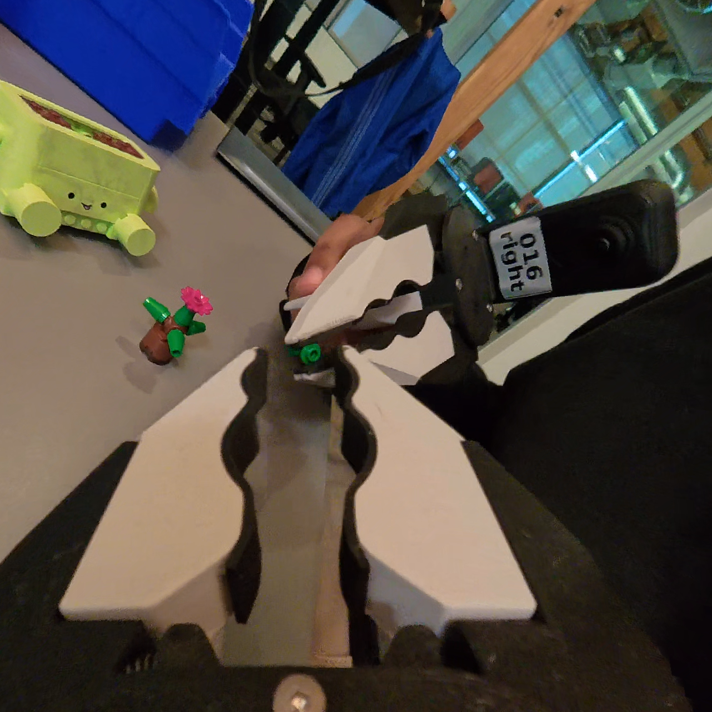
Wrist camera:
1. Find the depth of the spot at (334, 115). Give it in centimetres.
182.6 centimeters
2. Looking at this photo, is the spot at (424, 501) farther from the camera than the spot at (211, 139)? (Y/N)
N
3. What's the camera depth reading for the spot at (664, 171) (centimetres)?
434.7 centimeters
